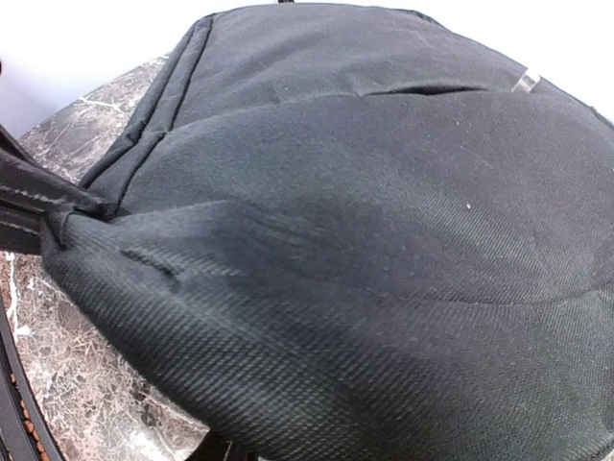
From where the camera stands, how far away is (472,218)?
3.77 inches

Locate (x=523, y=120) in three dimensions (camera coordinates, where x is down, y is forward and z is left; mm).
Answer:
(-48, 114, -97)

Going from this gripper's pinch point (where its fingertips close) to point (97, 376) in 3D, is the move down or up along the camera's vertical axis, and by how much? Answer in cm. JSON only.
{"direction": "down", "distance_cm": 3.2}

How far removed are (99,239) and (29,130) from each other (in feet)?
1.853

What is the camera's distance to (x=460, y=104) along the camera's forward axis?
121mm

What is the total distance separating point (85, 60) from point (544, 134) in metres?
0.624

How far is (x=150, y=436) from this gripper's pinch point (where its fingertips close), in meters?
0.102

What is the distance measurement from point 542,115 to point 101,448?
0.910 ft

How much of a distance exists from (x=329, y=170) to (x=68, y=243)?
76 mm

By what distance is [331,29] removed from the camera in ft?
0.598

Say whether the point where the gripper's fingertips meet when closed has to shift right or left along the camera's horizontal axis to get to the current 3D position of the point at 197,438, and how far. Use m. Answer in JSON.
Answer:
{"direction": "left", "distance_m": 0.051}

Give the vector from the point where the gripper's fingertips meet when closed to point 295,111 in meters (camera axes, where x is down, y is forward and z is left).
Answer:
(-0.096, 0.024, 0.002)

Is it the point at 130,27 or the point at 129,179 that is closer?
the point at 129,179

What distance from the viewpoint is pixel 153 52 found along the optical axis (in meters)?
0.525

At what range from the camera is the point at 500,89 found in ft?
0.427

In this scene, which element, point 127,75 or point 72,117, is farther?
point 127,75

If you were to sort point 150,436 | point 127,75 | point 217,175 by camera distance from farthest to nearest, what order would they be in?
point 127,75 > point 150,436 > point 217,175

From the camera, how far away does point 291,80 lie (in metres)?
0.143

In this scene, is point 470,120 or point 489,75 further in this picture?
point 489,75

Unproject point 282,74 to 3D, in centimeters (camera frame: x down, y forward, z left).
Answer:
(-7.7, 15.0, 0.8)

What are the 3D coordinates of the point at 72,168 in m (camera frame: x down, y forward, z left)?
(-0.067, 0.291, 0.242)

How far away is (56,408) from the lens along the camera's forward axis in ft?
0.456

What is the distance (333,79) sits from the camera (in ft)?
0.461

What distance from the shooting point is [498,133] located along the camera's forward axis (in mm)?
109

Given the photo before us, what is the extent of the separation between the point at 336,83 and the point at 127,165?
0.096 m

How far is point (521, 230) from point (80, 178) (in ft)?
1.155

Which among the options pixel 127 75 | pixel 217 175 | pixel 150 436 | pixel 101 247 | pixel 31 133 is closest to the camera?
pixel 101 247
